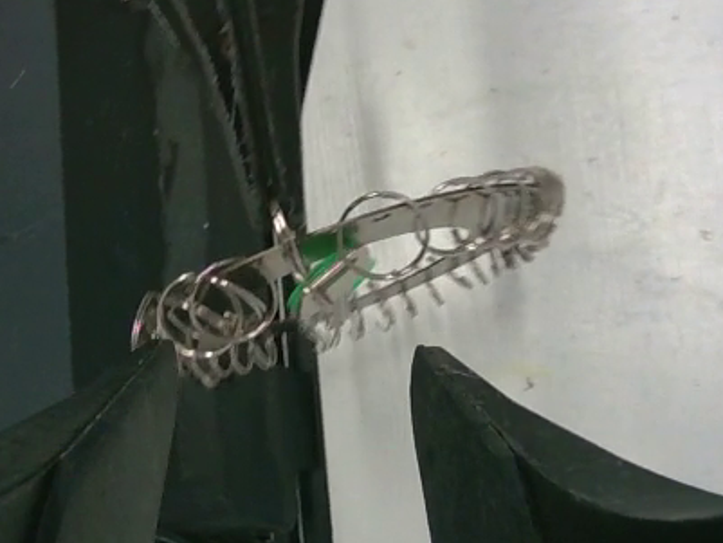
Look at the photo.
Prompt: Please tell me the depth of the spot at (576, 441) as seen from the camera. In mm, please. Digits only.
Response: 96

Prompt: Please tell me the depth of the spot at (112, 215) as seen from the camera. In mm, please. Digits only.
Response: 422

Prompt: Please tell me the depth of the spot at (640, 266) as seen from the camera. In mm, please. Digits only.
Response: 343

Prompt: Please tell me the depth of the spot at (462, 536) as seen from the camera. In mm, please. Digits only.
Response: 108

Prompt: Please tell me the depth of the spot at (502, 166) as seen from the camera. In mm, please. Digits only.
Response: 364

